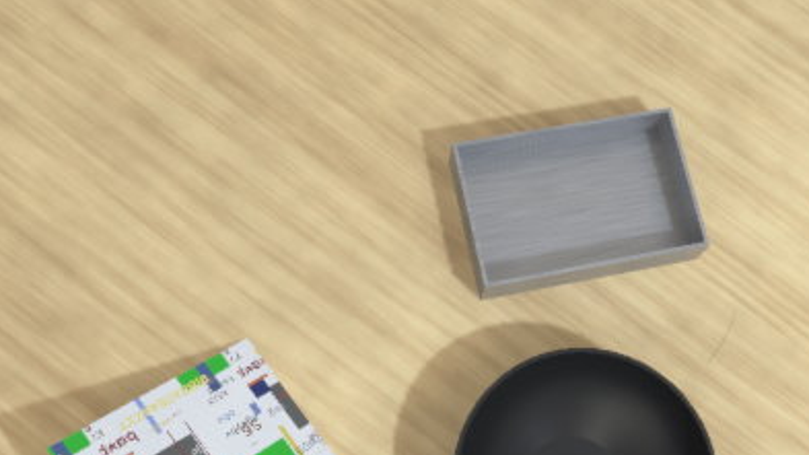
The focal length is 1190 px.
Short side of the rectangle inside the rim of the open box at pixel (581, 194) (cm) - 8.3 cm
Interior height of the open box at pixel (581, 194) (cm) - 2.6 cm
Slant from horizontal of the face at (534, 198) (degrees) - 0 deg
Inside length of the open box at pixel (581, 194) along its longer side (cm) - 12.9 cm
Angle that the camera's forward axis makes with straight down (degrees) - 18 deg
